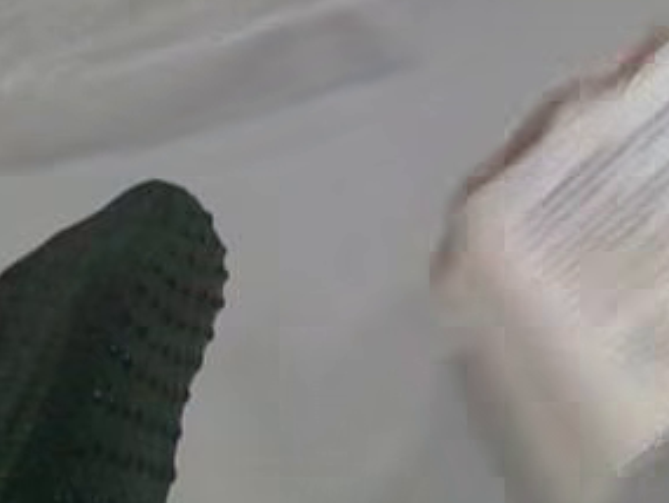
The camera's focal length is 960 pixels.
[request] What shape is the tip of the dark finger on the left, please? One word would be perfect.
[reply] Rounded
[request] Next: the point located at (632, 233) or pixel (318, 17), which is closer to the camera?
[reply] Looking at the point located at (632, 233) and pixel (318, 17), what sits nearer the lens is the point located at (632, 233).
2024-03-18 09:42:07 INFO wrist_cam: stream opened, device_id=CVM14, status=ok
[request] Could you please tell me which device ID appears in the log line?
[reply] The device ID in the log line is CVM14.
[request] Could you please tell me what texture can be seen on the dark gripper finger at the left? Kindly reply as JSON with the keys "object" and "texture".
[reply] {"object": "dark gripper finger", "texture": "rows of small raised bumps"}
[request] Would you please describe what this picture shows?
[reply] A dark gripper finger is at the left, and a blurry, pale item with lines of print-like markings is at the right, against a plain grey surface.
